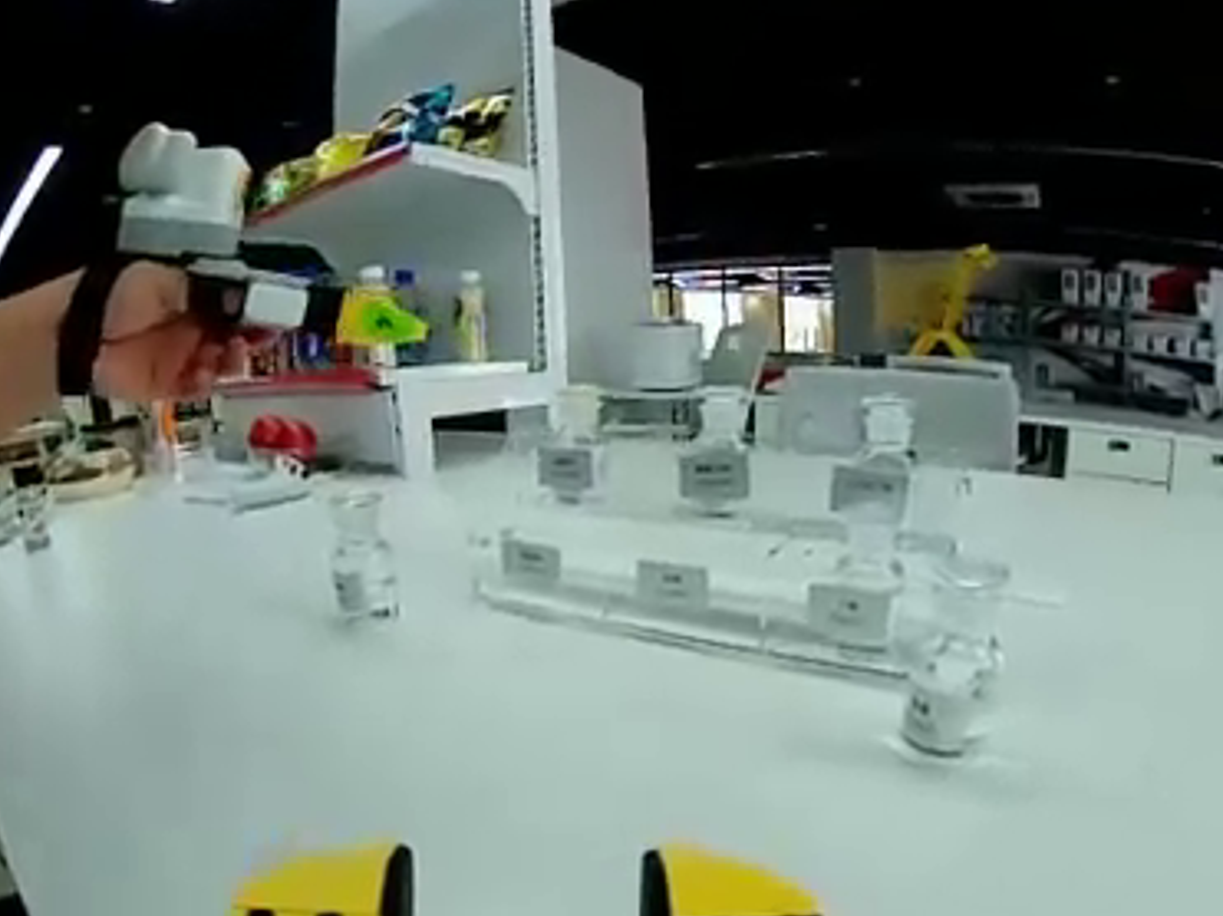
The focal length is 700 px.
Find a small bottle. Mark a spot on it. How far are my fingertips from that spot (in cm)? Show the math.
Where the fingertips would meet: pixel (591, 798), depth ~ 12.8 cm
Small bottle: pixel (364, 581), depth ~ 46.9 cm
Forward = object depth - fingertip depth = 46.9 - 12.8 = 34.1 cm
Right of the fingertips ~ -12.9 cm
Down from the fingertips ~ -1.0 cm
Straight-line distance = sqrt(forward**2 + right**2 + down**2) = sqrt(34.1**2 + (-12.9)**2 + (-1.0)**2) = 36.5 cm
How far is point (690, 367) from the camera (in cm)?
281.6
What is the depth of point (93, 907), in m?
0.19
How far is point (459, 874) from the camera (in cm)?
23.3
